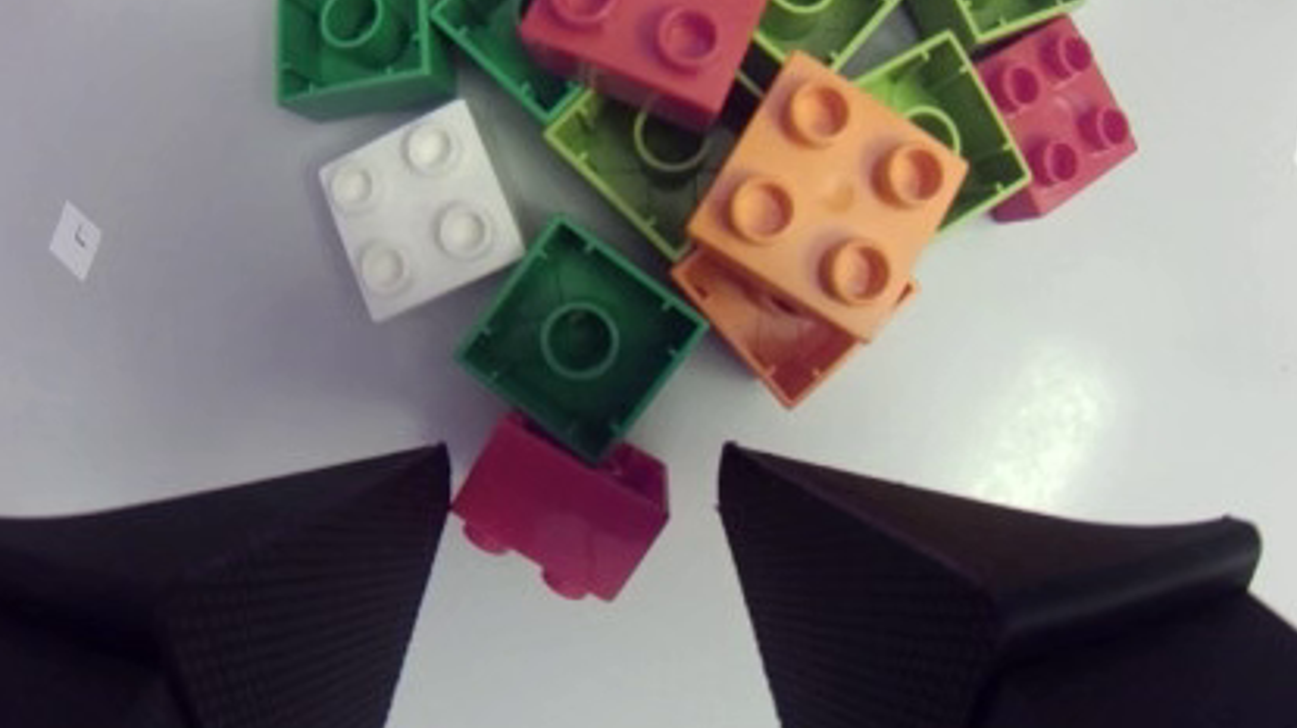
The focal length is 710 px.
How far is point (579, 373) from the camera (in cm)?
11.9
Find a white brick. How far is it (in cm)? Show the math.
Location: (429, 235)
Endpoints: (387, 136), (451, 289)
Size in pixels = sqrt((451 - 387)^2 + (289 - 136)^2) = 166 px
Physical size ≈ 3.1 cm
Distance from the camera = focal length * physical size / size in pixels = 710 * 3.1 / 166 = 13.3 cm
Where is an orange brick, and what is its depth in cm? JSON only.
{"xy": [832, 189], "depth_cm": 9.5}
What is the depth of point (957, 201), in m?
0.119
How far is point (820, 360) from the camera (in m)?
0.116
